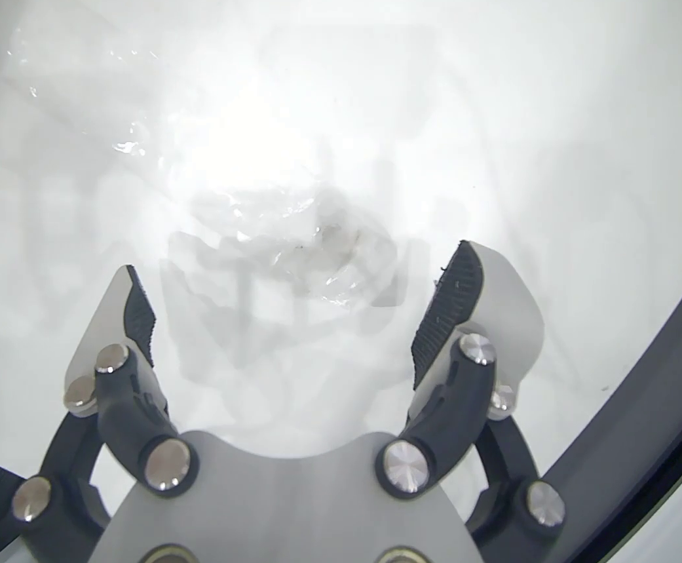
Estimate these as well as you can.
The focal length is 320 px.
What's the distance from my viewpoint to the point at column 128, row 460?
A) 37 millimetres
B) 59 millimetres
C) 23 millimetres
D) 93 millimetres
B
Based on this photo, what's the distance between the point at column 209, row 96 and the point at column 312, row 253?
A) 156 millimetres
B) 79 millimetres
B
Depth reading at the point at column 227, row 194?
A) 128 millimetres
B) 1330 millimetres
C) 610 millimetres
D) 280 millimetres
A
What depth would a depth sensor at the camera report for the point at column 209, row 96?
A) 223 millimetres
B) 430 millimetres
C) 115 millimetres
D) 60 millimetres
C
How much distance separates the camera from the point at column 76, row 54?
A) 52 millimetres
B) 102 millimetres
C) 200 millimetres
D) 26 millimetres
B
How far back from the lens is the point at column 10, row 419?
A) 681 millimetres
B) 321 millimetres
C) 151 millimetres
C
